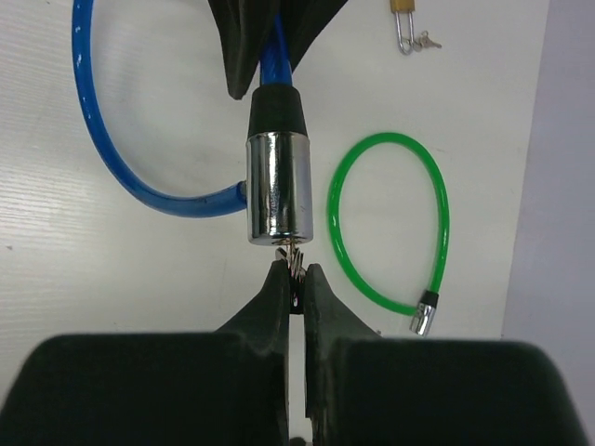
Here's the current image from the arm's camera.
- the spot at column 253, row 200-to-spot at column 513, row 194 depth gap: 0.422 meters.
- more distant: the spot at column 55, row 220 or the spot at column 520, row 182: The spot at column 520, row 182.
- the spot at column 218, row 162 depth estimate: 0.345 meters.
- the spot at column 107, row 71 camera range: 0.296 meters.
